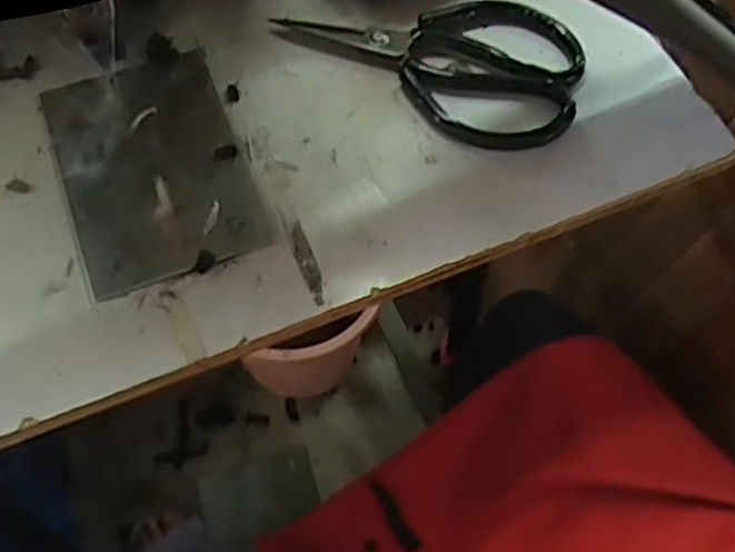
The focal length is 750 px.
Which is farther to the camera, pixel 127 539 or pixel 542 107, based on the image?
pixel 127 539

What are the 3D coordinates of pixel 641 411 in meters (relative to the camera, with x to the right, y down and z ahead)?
(0.179, 0.088, 0.486)

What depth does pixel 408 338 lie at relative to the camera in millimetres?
934

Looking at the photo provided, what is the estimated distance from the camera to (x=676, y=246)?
539 millimetres

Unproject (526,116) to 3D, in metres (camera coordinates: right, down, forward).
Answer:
(0.088, -0.088, 0.411)

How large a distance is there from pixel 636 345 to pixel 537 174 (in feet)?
0.891

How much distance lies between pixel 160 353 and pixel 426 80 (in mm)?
210

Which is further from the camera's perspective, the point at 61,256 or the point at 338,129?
the point at 338,129

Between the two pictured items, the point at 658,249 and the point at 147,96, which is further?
the point at 658,249

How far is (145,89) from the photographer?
42.0cm

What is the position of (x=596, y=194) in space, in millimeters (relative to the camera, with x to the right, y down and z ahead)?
(122, -43, 395)

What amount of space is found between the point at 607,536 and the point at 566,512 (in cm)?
3.0

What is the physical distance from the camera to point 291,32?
0.441m

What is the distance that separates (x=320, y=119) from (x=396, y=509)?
11.26 inches

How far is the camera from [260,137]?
16.14 inches

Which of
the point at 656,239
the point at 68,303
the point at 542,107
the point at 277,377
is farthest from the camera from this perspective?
the point at 277,377

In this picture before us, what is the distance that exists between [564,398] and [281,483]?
0.378m

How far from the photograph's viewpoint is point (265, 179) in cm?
39.6

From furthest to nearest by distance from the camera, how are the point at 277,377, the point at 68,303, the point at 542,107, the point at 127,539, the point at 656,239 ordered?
the point at 277,377, the point at 127,539, the point at 656,239, the point at 542,107, the point at 68,303

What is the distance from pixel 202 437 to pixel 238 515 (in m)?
0.232

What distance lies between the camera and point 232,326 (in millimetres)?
358

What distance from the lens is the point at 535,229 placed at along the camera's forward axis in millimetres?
387

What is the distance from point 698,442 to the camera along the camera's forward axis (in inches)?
18.92
